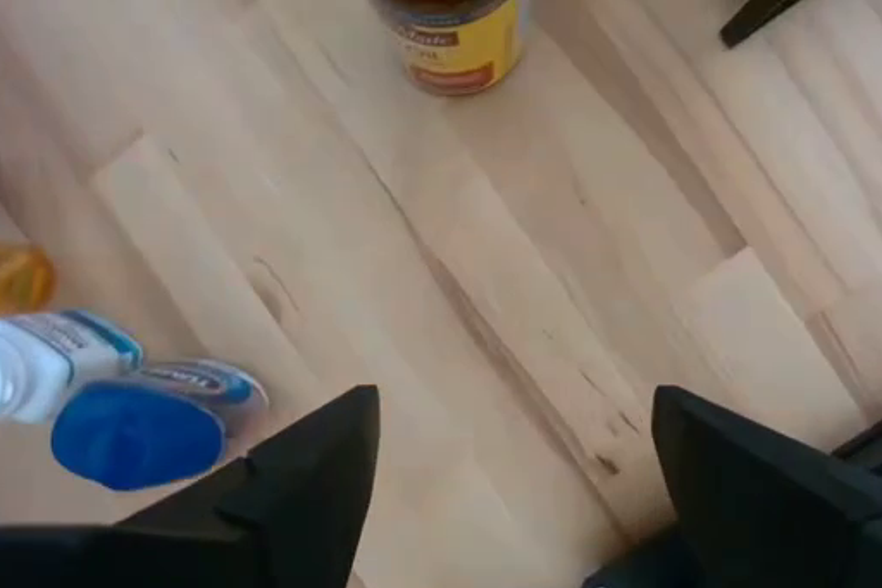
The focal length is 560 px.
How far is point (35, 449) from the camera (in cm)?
32.1
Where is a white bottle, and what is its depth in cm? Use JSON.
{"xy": [4, 369], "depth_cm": 23.5}
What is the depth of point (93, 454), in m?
0.223
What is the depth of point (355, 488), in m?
0.090
